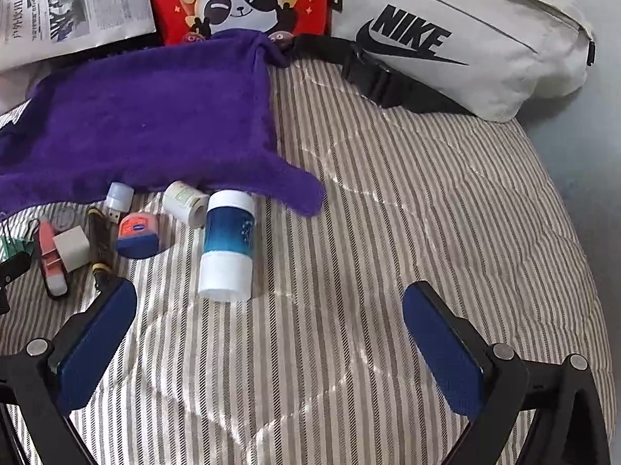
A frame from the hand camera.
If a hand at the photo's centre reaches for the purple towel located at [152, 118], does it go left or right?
Left
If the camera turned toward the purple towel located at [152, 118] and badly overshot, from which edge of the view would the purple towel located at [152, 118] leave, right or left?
Right
